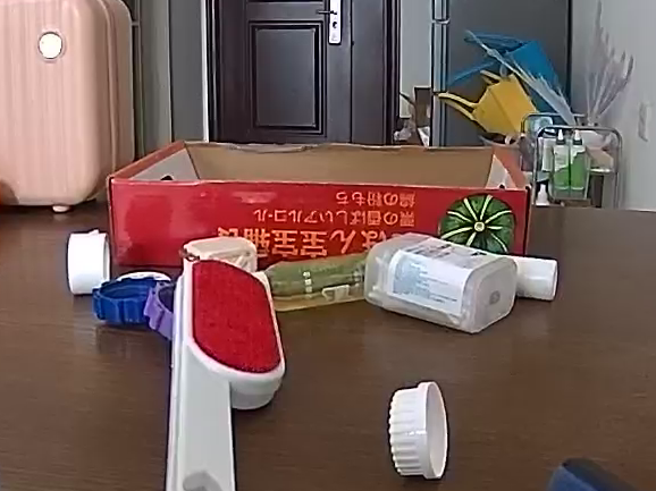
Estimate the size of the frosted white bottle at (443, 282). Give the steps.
Real size ≈ 10.0 cm
Edges: (367, 262), (513, 301)
Size in the image = √((513 - 367)² + (301 - 262)²) = 151 px
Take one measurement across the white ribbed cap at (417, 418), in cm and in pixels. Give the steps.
Real size ≈ 3.9 cm
Edges: (417, 384), (417, 476)
Size in the image = 476 - 384 = 92 px
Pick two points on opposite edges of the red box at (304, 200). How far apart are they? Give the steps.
Real size ≈ 32.6 cm
Edges: (110, 208), (528, 191)
Size in the image = √((528 - 110)² + (208 - 191)²) = 418 px
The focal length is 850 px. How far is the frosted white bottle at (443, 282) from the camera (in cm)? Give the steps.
Distance = focal length · real size / size in the image = 850 · 10.0 / 151 = 56.3 cm
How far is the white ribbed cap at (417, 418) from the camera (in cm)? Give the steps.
Distance = focal length · real size / size in the image = 850 · 3.9 / 92 = 36.0 cm
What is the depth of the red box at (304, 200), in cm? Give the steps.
Distance = focal length · real size / size in the image = 850 · 32.6 / 418 = 66.3 cm
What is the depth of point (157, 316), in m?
0.500
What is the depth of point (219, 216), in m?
0.655
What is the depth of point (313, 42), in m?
5.027
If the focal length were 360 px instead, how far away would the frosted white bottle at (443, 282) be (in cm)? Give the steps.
Distance = focal length · real size / size in the image = 360 · 10.0 / 151 = 23.8 cm
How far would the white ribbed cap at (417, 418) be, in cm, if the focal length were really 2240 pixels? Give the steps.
Distance = focal length · real size / size in the image = 2240 · 3.9 / 92 = 95.0 cm
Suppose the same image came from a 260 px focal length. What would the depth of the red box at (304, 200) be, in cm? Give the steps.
Distance = focal length · real size / size in the image = 260 · 32.6 / 418 = 20.3 cm
